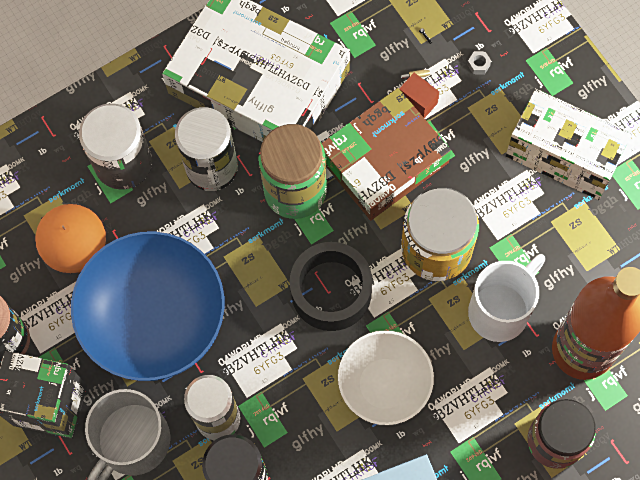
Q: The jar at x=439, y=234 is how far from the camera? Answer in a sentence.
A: The depth is 1.63 m.
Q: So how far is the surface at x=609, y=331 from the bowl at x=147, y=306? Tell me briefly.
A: roughly 0.57 m
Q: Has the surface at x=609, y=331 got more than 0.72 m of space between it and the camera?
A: yes
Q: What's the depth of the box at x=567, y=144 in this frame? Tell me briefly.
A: Around 1.69 m.
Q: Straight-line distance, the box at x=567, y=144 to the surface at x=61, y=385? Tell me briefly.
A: Roughly 0.66 m in a straight line.
